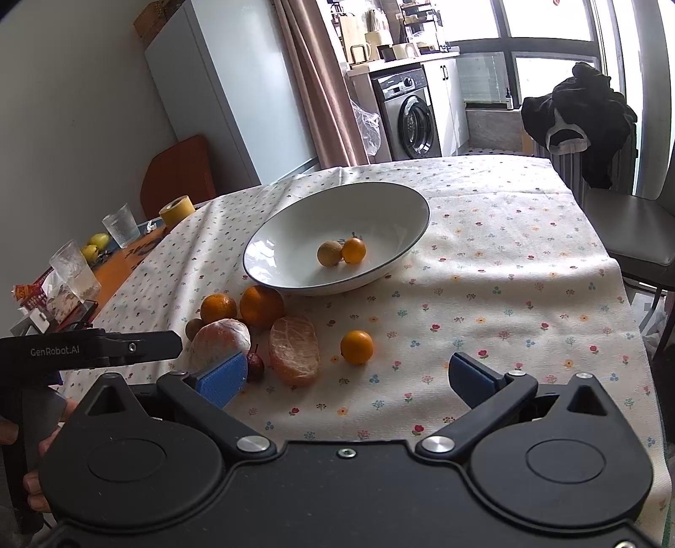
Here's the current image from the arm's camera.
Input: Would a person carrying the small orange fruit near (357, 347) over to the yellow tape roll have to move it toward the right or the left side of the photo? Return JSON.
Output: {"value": "left"}
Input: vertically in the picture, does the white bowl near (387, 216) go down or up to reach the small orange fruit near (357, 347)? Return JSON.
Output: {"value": "down"}
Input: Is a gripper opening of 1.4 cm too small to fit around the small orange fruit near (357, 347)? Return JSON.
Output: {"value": true}
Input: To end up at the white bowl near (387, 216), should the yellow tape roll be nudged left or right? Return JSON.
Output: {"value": "right"}
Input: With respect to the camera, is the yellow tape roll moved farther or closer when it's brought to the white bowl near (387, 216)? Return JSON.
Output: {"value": "closer"}
